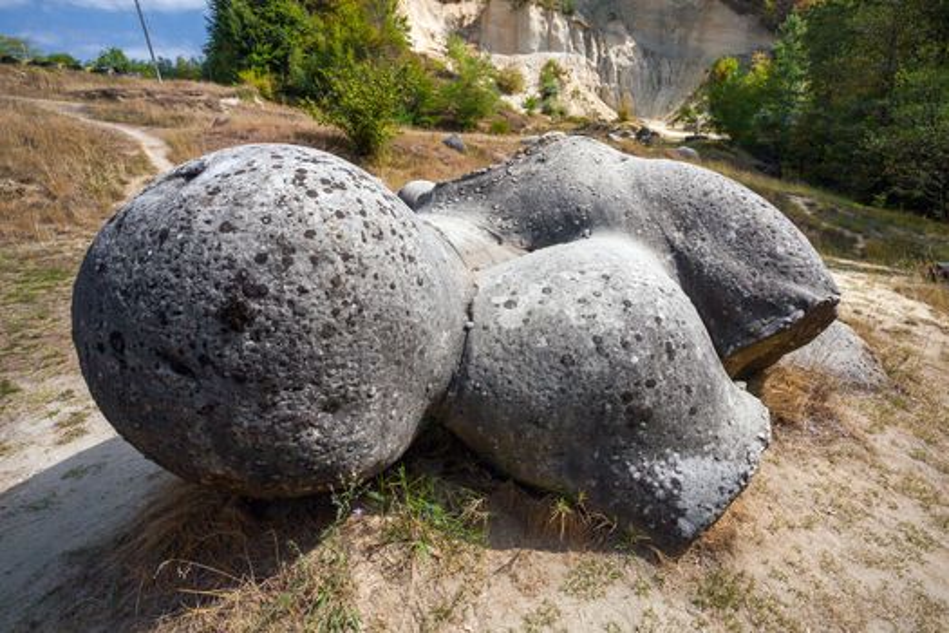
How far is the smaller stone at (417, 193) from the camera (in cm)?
445.9
